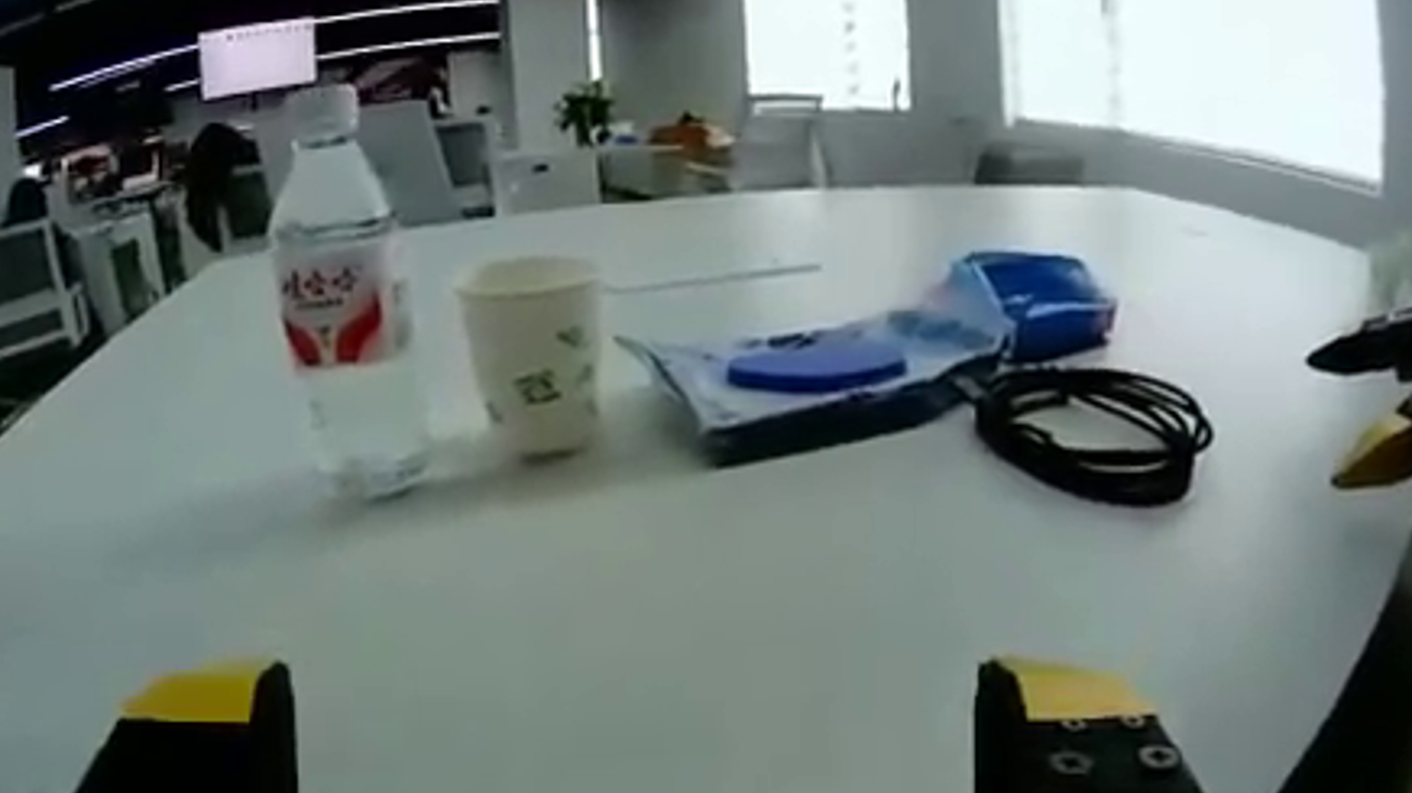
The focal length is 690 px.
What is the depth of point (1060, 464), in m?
0.261
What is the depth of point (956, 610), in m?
0.203
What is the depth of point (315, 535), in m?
0.261
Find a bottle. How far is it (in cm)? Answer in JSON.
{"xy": [344, 299], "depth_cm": 25.3}
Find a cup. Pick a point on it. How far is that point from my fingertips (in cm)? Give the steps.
Where the fingertips would meet: pixel (635, 619), depth ≈ 12.4 cm
Cup: pixel (529, 309), depth ≈ 28.5 cm
Ahead = object depth − fingertip depth = 28.5 − 12.4 = 16.1 cm
Right of the fingertips ≈ -4.8 cm
Down from the fingertips ≈ -7.0 cm
Total distance = √(ahead² + right² + down²) = √(16.1² + (-4.8)² + (-7.0)²) = 18.2 cm
